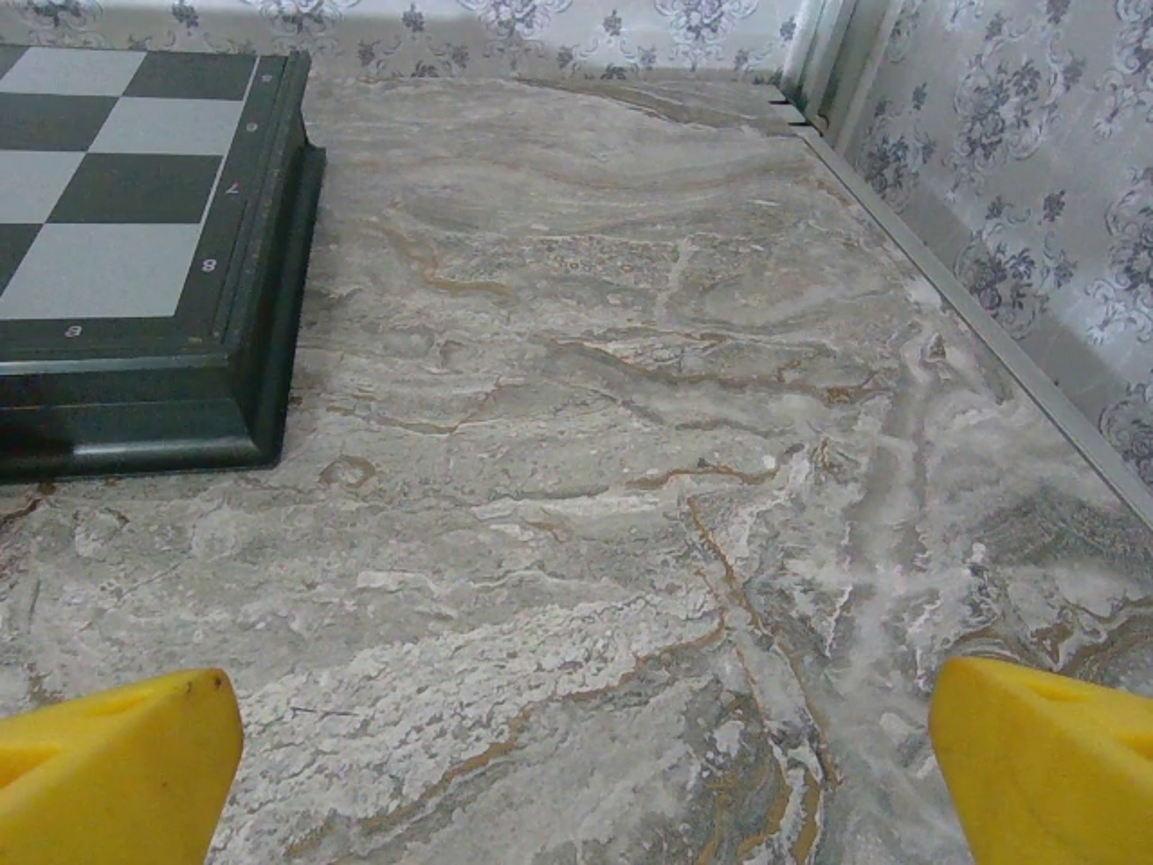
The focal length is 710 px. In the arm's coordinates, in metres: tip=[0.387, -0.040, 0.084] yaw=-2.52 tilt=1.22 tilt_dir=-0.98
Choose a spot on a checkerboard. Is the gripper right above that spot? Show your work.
Checkerboard: at (154, 163)
Spot straight below the gripper: (557, 839)
Offset right in the image: about -0.130 m
Offset up in the image: about 0.173 m
Image right, in the arm's axes = (cos(yaw), sin(yaw)) = (cos(-2.52), sin(-2.52)) = (-0.813, -0.582)
Image up, in the arm's axes = (-sin(yaw), cos(yaw)) = (0.582, -0.813)
Move = offset right * image right + offset up * image up = -0.130 * (-0.813, -0.582) + 0.173 * (0.582, -0.813) = (0.206, -0.065) m
New position = tip + move = (0.387, -0.040) + (0.206, -0.065) = (0.593, -0.105) m
Length of the move = sqrt(0.206^2 + (-0.065)^2) = 0.216 m
Lined up (within 0.02 m)? 0.216 >= 0.02, so no
